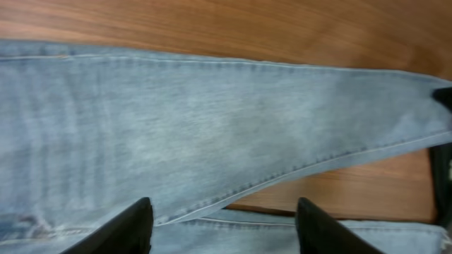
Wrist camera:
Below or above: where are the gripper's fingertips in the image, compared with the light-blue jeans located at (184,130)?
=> Below.
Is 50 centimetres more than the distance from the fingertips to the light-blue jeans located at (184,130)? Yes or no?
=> Yes.
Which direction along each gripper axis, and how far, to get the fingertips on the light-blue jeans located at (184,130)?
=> Left 5.5 centimetres, down 6.5 centimetres, forward 20.2 centimetres.
